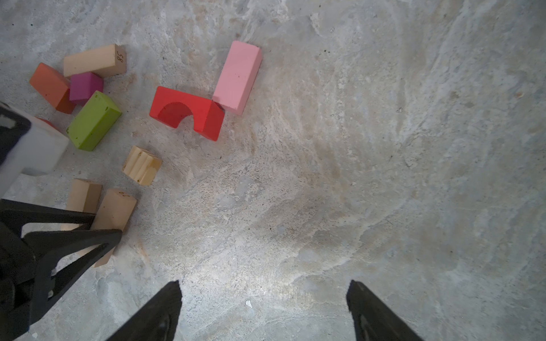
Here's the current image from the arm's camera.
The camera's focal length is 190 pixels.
Which word wrongly describes where the pink brick at (237,76) is relative to the magenta cube at (85,87), left or right?
Answer: left
If the pink brick at (237,76) and the orange brick at (51,87) swapped places, which way would the orange brick at (51,87) have to move across the image, left or right?
Answer: right
Moving the magenta cube at (85,87) the least distance sideways to touch a side border, which border, right or left, would it touch?
Answer: left
A gripper heading camera-right to come level with the orange brick at (51,87) halts here. Which error is this, overshot or stopped short?
Answer: overshot
